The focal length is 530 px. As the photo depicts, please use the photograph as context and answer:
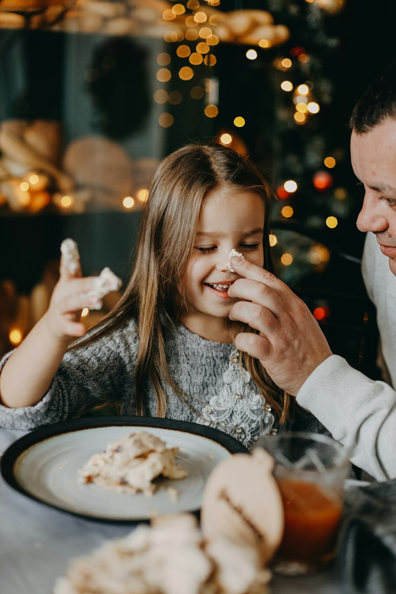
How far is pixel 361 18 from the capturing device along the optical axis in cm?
316

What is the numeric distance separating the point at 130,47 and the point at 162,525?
270 centimetres

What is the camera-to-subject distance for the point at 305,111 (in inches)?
127

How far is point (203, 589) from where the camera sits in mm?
448

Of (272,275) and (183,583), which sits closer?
(183,583)

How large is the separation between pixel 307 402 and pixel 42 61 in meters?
2.19

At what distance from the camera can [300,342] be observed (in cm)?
103

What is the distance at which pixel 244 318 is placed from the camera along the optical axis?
1031mm

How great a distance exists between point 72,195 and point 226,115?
1.11 m

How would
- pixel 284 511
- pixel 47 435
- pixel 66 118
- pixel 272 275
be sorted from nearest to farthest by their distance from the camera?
1. pixel 284 511
2. pixel 47 435
3. pixel 272 275
4. pixel 66 118

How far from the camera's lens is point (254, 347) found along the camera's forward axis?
997 mm

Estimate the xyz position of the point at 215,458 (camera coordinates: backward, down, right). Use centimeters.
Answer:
(-81, 25, 3)

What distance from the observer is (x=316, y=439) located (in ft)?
2.10

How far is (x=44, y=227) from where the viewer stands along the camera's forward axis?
262 centimetres

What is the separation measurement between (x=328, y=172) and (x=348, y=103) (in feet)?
1.38

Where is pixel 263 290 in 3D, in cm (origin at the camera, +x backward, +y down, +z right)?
(-104, -1, 13)

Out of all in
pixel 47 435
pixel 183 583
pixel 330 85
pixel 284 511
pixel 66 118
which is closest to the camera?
pixel 183 583

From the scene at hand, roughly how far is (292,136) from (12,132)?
174 cm

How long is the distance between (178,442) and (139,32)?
8.13 feet

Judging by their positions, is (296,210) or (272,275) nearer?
(272,275)

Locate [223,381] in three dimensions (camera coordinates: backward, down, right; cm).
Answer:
(-137, 22, 7)

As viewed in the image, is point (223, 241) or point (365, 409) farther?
point (223, 241)

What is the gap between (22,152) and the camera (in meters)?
2.42
